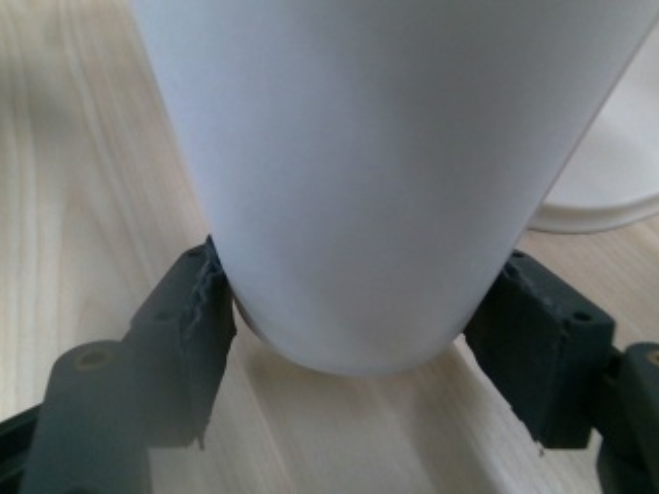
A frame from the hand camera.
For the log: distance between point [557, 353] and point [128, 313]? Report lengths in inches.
Roughly 4.3 inches.
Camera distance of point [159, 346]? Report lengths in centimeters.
Roughly 6.6 centimeters.
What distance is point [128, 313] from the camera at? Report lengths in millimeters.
Roughly 127 millimeters.
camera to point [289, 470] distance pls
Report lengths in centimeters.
Roughly 10.5 centimeters.
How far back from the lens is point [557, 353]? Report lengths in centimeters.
Roughly 7.0 centimeters.
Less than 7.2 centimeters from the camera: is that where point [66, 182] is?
Nope.
